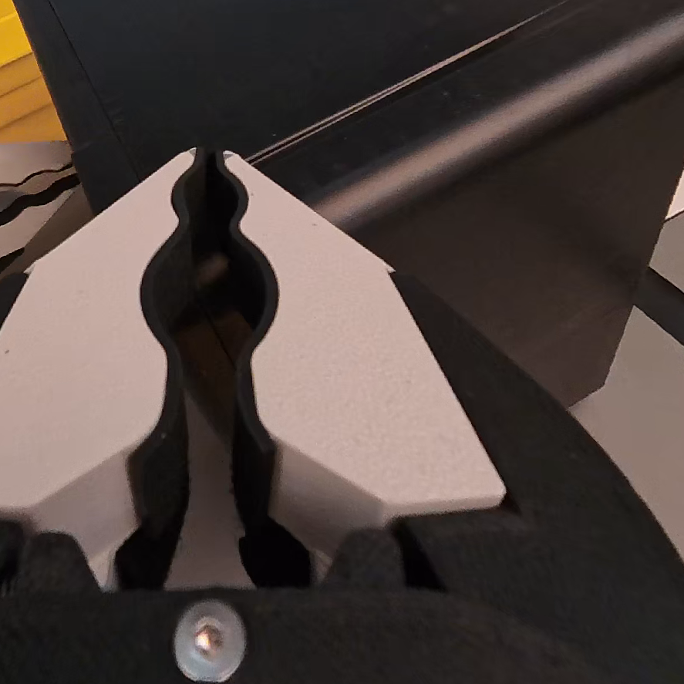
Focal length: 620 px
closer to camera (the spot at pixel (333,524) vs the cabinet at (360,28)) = The spot at pixel (333,524).
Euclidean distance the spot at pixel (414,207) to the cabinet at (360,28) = 6.4 centimeters.
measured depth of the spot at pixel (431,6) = 17.3 centimeters.
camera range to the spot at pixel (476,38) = 16.3 centimeters.
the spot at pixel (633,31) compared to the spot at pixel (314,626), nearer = The spot at pixel (314,626).
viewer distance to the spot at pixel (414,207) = 14.8 centimeters.
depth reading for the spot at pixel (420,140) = 14.7 centimeters.
